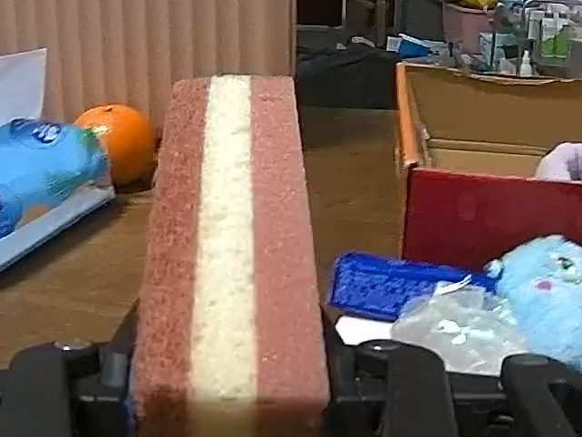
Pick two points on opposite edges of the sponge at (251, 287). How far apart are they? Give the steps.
True size ~ 3.1 cm
Edges: (138, 289), (317, 286)
Apparent size = sqrt((317 - 138)**2 + (289 - 286)**2) = 179 px
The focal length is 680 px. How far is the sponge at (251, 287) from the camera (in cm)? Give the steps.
Distance = focal length * true size / apparent size = 680 * 3.1 / 179 = 11.8 cm
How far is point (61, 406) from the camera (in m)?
0.084
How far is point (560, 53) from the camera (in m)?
1.871
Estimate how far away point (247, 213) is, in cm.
13.1
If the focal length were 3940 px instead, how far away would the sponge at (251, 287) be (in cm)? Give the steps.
Distance = focal length * true size / apparent size = 3940 * 3.1 / 179 = 68.2 cm
